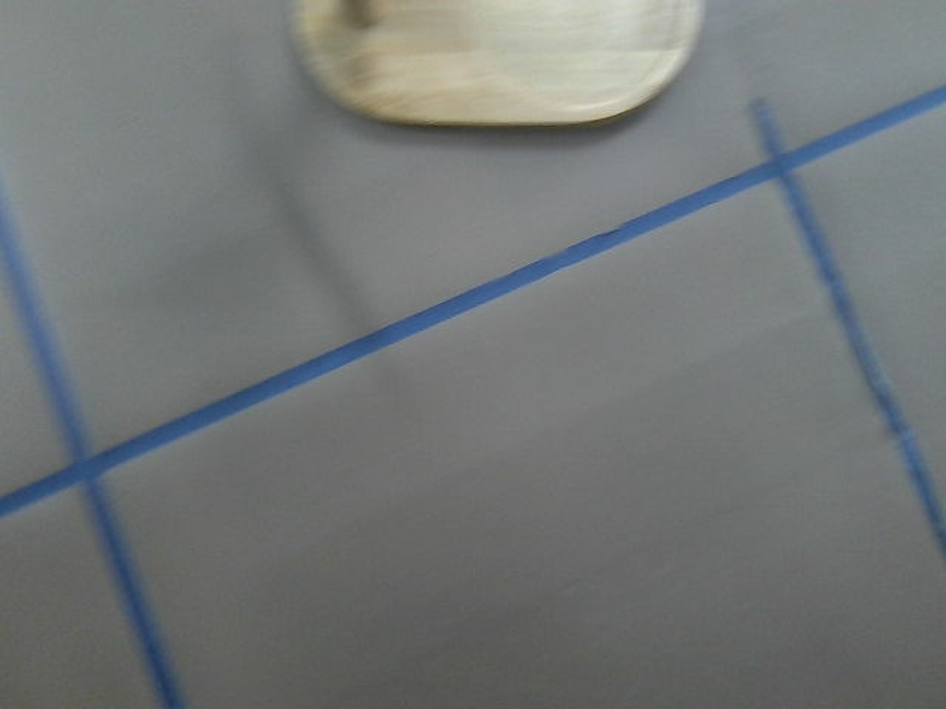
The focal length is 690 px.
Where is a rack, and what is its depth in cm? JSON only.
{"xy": [503, 61], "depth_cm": 37.5}
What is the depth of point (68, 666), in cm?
34.4
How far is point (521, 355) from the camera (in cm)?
36.7
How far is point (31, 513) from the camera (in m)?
0.35
